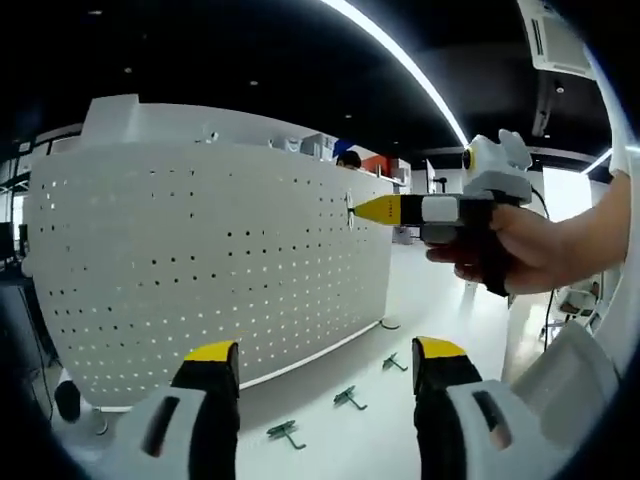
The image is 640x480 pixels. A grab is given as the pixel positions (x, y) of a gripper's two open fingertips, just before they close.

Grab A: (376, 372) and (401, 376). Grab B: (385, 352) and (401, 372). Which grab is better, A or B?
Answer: B

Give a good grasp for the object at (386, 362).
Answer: [[379, 360], [404, 364]]

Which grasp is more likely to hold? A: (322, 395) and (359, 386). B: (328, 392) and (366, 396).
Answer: B

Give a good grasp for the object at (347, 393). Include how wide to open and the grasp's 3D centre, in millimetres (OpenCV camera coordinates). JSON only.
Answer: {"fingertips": [[327, 403], [363, 390]], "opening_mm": 64, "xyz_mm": [36, 242, 272]}

